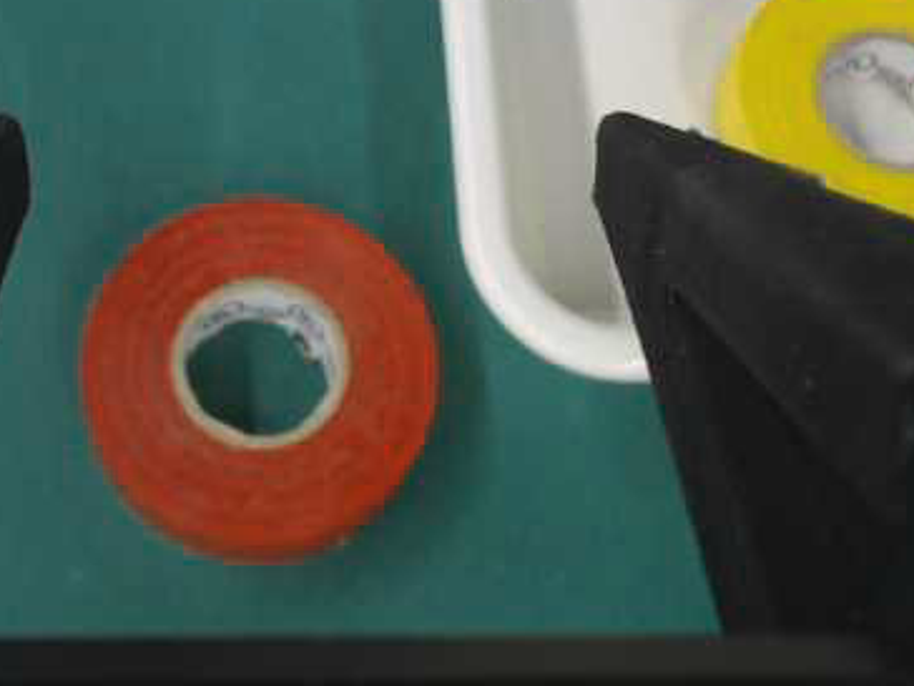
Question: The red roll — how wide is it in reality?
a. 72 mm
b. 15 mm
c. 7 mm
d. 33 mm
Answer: a.

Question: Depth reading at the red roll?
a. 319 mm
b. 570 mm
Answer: a.

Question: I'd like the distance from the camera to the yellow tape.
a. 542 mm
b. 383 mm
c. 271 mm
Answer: b.

